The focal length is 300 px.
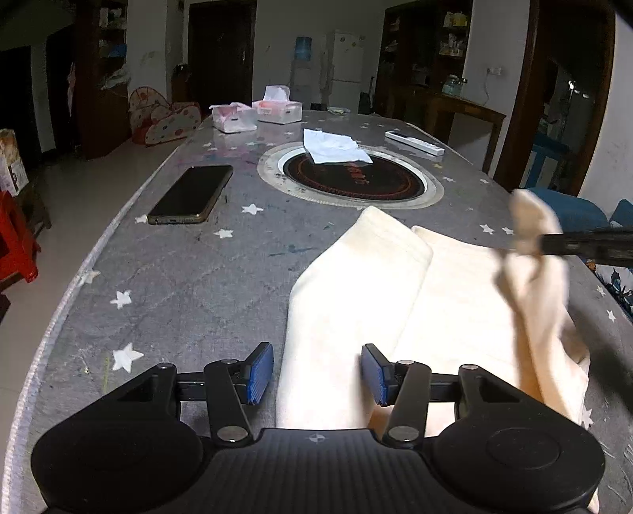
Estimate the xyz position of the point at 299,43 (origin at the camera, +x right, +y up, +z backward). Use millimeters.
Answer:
(-297, 3651, -3491)

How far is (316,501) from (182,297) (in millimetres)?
216

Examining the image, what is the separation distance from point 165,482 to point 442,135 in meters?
3.49

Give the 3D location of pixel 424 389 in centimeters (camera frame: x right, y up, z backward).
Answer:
(3.2, -3.4, -8.1)

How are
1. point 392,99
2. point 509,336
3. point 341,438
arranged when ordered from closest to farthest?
point 341,438, point 509,336, point 392,99

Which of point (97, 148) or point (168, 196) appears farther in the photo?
point (97, 148)

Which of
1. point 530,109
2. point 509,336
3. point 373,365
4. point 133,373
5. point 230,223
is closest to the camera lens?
point 373,365

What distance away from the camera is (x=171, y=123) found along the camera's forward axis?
104.08 inches

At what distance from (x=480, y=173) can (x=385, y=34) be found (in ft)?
15.60

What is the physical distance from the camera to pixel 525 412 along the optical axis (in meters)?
0.06

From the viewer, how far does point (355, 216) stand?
34.6cm

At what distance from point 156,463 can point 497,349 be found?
0.24m

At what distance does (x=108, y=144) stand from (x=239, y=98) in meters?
2.21

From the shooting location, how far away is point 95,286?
8.73 inches

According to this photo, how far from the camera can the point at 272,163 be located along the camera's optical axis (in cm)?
46.9

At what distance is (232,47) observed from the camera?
3335mm

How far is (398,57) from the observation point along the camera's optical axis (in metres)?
3.35

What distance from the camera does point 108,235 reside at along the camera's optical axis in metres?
0.28

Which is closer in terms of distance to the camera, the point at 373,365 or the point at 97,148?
the point at 373,365

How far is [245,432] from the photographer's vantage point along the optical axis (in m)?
0.06

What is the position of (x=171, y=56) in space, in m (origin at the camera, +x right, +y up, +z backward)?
(-2.025, 3.056, -2.800)

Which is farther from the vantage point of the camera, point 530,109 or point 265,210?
point 530,109

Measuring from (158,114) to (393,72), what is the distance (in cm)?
336.9
